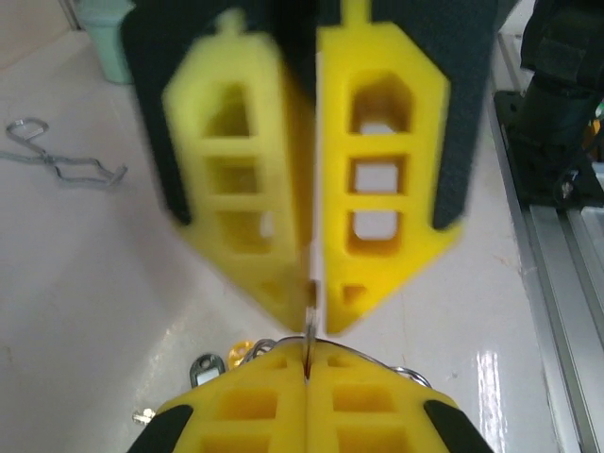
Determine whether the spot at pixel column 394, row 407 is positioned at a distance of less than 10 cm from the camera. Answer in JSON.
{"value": true}
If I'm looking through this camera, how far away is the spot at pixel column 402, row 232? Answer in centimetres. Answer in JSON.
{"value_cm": 6.7}
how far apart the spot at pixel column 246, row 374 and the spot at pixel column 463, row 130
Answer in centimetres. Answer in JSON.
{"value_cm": 6.1}
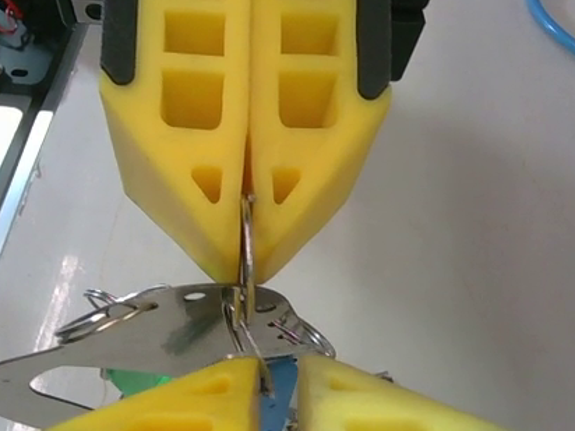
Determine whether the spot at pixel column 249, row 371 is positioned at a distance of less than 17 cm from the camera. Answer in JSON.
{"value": true}
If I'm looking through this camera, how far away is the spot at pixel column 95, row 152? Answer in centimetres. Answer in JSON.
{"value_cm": 32.5}
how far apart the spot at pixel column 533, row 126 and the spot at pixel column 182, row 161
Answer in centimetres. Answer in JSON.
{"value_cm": 33.6}
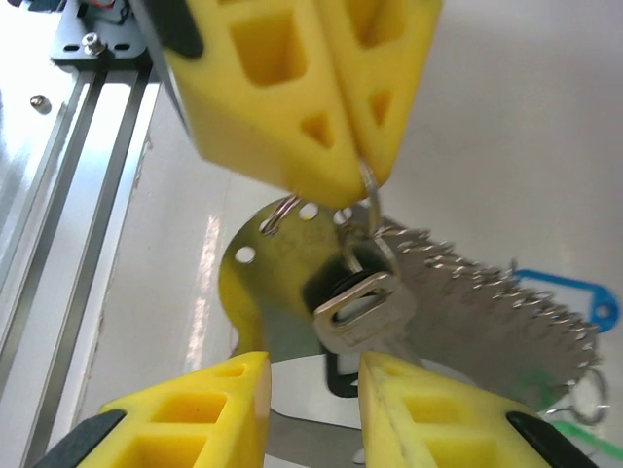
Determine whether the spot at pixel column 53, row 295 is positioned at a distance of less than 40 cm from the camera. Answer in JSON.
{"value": true}
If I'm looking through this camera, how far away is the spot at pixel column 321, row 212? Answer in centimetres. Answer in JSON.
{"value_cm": 8.9}
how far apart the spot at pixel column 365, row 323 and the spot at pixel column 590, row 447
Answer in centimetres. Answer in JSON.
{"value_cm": 12.8}
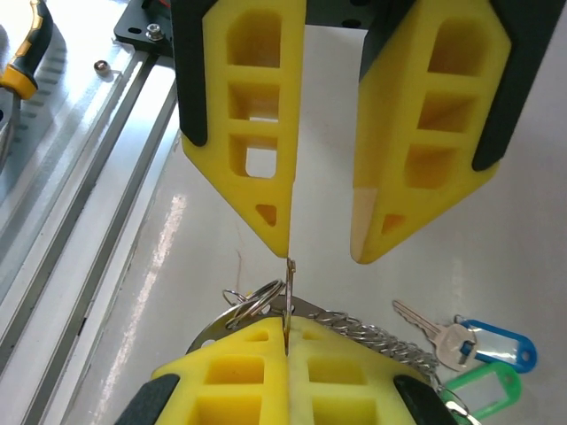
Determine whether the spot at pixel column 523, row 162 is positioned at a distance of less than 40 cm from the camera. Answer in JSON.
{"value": true}
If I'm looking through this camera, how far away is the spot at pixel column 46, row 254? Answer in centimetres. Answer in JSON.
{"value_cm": 20.8}
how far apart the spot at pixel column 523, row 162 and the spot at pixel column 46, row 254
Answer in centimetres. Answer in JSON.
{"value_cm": 34.1}
